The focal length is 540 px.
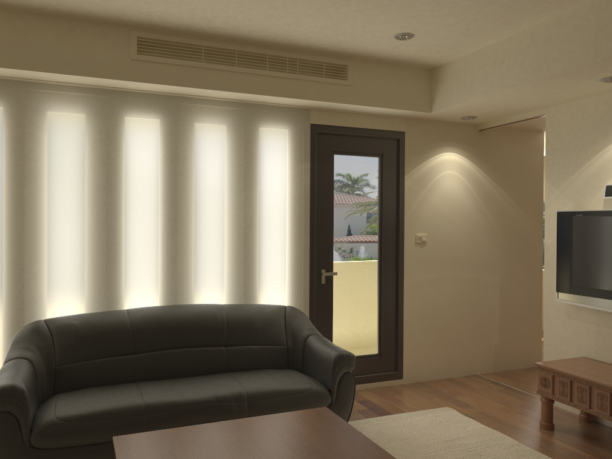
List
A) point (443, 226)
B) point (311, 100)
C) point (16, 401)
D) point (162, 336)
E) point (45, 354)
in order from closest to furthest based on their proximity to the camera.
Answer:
point (16, 401) < point (45, 354) < point (162, 336) < point (311, 100) < point (443, 226)

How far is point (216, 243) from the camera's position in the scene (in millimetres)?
4503

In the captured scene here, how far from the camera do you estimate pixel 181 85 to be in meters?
4.10

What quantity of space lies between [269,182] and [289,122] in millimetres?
568

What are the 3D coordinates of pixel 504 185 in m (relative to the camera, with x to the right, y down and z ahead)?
(2.12, -0.47, 5.74)

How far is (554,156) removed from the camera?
184 inches

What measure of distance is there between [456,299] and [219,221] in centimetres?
260

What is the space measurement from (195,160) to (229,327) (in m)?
1.39

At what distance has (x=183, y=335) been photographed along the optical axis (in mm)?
3983

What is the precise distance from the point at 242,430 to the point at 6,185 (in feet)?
8.31

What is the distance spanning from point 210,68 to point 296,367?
244cm

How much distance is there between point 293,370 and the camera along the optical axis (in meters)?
4.10

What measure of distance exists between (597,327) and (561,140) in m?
1.58

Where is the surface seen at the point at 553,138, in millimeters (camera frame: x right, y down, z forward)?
(2152, -791, 4675)

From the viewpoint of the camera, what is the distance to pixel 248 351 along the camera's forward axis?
416cm

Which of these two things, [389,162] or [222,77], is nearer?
[222,77]

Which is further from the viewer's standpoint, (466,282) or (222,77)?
(466,282)

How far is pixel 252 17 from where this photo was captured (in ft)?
12.3

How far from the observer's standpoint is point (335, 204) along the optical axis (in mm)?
5014

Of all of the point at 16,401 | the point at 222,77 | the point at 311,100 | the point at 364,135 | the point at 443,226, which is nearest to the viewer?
the point at 16,401

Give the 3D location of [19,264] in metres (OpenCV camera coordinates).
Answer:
(-2.10, 0.26, 3.93)

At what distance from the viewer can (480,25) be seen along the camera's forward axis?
3.88m
